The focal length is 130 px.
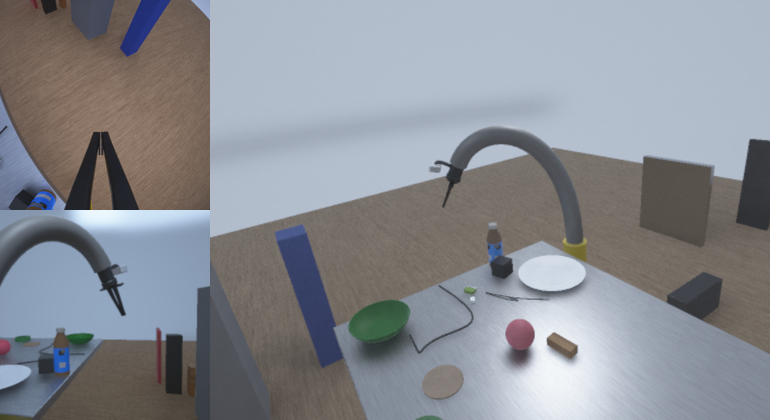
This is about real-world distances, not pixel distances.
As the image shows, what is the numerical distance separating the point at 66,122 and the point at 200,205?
91.80 inches

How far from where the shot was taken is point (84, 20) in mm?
1207

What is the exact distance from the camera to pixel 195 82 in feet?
5.259

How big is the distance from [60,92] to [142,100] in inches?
33.91

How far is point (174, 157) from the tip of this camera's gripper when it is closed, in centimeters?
154.3

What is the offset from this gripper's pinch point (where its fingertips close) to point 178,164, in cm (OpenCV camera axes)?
(89.8, 68.5, 116.6)

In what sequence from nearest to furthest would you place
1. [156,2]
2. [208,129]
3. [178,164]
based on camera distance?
[156,2] → [178,164] → [208,129]

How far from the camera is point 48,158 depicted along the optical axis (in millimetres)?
1120

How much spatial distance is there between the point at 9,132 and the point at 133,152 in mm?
1186

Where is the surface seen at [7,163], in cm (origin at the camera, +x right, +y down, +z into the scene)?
(-27.4, 16.6, 27.7)

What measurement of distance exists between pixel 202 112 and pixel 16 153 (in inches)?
79.98

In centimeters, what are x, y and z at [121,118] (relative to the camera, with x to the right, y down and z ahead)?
(16.7, 13.8, 131.6)

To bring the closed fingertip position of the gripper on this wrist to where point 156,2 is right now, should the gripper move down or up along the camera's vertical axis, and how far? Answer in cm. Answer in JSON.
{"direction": "up", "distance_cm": 77.6}

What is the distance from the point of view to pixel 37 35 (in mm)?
1367

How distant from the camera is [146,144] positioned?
1300 mm

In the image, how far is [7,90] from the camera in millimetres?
1177

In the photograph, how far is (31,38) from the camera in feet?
4.415

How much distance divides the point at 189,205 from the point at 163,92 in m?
1.670

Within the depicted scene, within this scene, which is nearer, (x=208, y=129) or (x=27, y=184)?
(x=27, y=184)

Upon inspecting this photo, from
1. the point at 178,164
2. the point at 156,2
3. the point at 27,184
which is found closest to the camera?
the point at 27,184

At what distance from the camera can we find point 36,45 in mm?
1338

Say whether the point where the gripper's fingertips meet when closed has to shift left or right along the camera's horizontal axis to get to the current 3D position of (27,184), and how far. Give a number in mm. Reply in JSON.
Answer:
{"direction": "left", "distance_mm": 210}

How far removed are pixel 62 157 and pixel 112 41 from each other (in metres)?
1.426

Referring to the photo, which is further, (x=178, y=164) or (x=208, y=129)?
(x=208, y=129)

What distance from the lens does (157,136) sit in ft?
4.392

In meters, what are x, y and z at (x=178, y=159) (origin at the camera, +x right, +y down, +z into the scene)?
(0.879, 0.651, 1.323)

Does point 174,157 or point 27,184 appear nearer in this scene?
point 27,184
